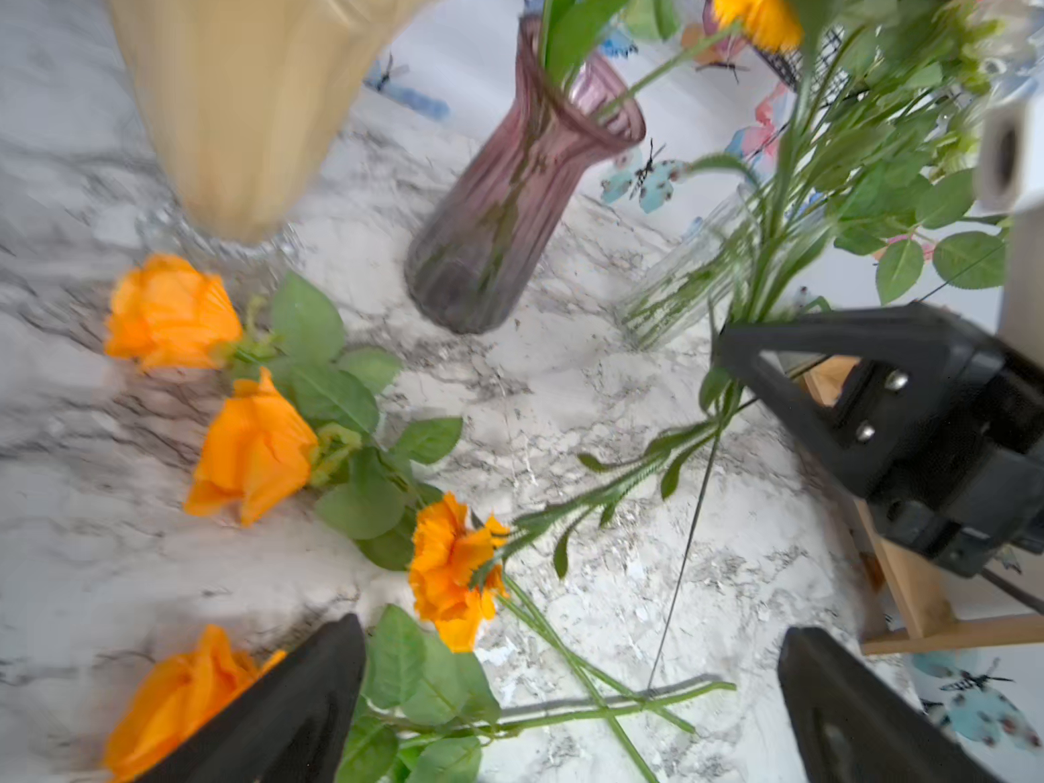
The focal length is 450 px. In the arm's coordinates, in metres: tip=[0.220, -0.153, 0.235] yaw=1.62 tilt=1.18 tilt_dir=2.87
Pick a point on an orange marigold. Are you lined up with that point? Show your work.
Orange marigold: pixel (453, 551)
Spot straight below the gripper: (320, 694)
Offset right in the picture ≈ 0.018 m
Offset up in the picture ≈ 0.048 m
Picture right, in the arm's axes = (cos(yaw), sin(yaw)) = (cos(1.62), sin(1.62)) = (-0.049, 0.999)
Picture up, in the arm's axes = (-sin(yaw), cos(yaw)) = (-0.999, -0.049)
Move = offset right × picture right + offset up × picture up = 0.018 × (-0.049, 0.999) + 0.048 × (-0.999, -0.049) = (-0.049, 0.016) m
Target = tip + move = (0.220, -0.153) + (-0.049, 0.016) = (0.171, -0.137) m
Distance to move = √((-0.049)² + 0.016²) = 0.052 m
Lined up (within 0.02 m)? 0.052 ≥ 0.02, so no
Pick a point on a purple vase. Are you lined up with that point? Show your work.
Purple vase: pixel (476, 249)
Spot straight below the gripper: (320, 694)
Offset right in the picture ≈ 0.015 m
Offset up in the picture ≈ 0.263 m
Picture right, in the arm's axes = (cos(yaw), sin(yaw)) = (cos(1.62), sin(1.62)) = (-0.049, 0.999)
Picture up, in the arm's axes = (-sin(yaw), cos(yaw)) = (-0.999, -0.049)
Move = offset right × picture right + offset up × picture up = 0.015 × (-0.049, 0.999) + 0.263 × (-0.999, -0.049) = (-0.263, 0.002) m
Target = tip + move = (0.220, -0.153) + (-0.263, 0.002) = (-0.043, -0.151) m
Distance to move = √((-0.263)² + 0.002²) = 0.263 m
Lined up (within 0.02 m)? 0.263 ≥ 0.02, so no
